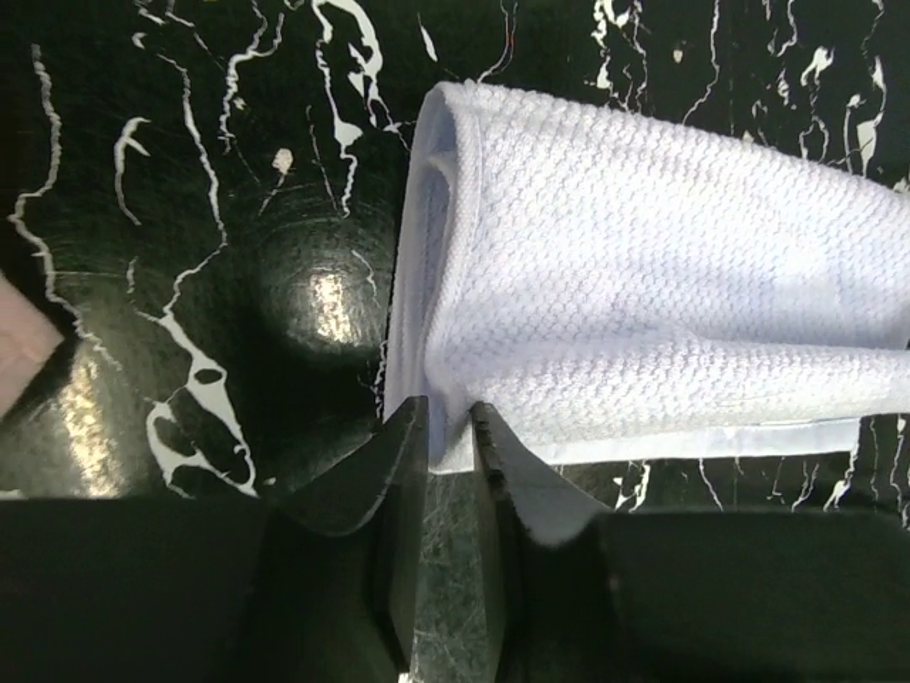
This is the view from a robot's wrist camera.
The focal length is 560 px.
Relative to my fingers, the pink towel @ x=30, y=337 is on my left.
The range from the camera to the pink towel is twelve centimetres.
